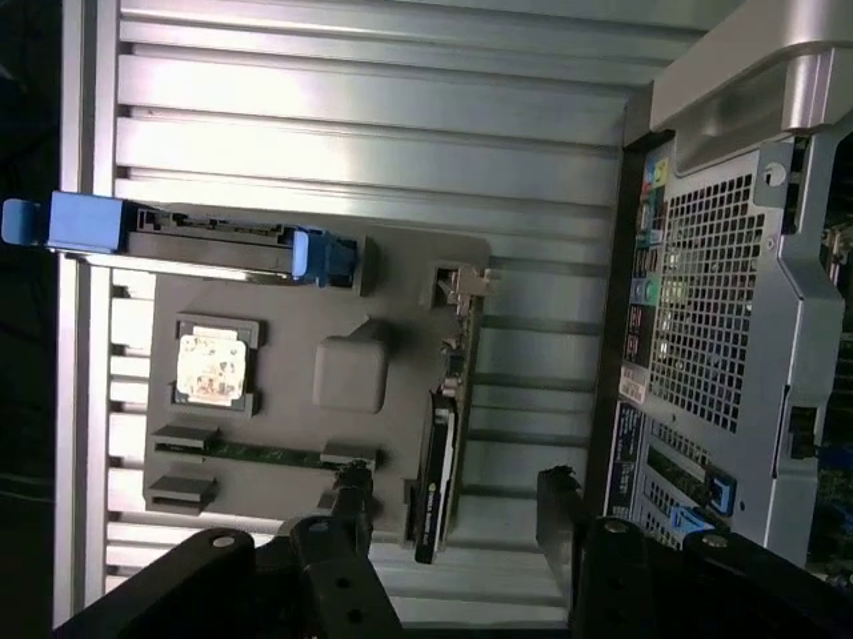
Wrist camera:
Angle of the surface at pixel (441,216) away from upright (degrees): 90
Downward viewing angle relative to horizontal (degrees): 85
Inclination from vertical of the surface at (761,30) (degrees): 3
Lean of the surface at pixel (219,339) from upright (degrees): 82
